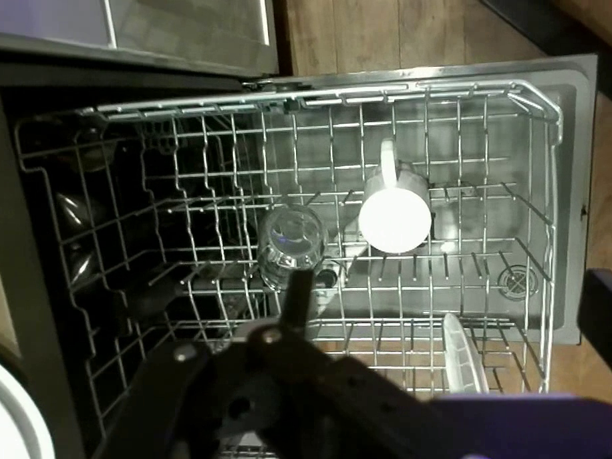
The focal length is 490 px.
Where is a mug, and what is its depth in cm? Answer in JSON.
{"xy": [393, 211], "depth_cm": 54.7}
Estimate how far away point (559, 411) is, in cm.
9.4
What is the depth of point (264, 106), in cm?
49.4
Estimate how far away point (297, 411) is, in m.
0.099
